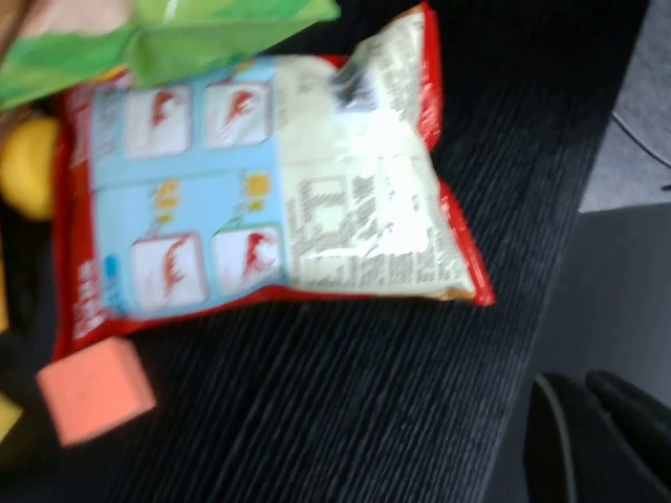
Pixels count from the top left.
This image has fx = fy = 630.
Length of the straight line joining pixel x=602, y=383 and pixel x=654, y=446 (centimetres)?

Roughly 1.9 centimetres.

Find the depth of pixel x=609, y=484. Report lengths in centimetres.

Roughly 7.6 centimetres.

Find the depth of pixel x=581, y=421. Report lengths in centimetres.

Roughly 9.1 centimetres.

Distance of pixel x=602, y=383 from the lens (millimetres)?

Roughly 105 millimetres.

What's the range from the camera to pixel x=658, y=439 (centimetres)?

Roughly 8.7 centimetres.

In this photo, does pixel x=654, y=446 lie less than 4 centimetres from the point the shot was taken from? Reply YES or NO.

NO.

